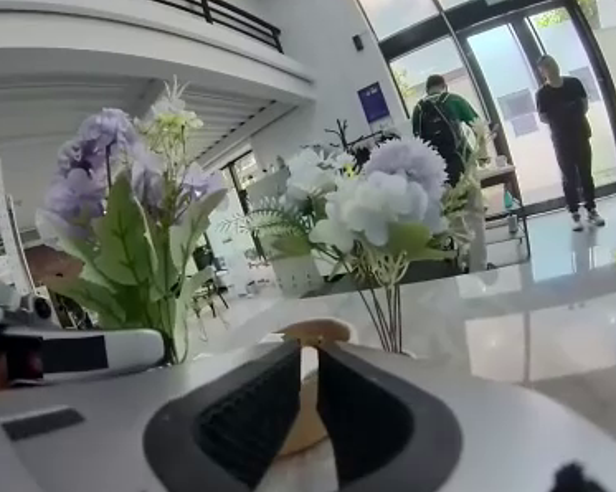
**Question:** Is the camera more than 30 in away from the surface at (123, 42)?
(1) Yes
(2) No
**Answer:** (1)

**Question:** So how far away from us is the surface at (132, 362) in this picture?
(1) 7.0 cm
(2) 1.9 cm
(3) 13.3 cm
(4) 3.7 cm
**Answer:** (3)

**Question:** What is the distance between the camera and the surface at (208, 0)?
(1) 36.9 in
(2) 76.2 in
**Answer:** (2)

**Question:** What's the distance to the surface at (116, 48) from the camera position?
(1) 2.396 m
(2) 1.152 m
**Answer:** (2)

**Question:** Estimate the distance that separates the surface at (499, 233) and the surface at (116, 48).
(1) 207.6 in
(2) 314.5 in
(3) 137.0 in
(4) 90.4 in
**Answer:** (3)

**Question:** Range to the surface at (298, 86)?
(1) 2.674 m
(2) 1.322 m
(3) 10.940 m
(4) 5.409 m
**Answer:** (1)

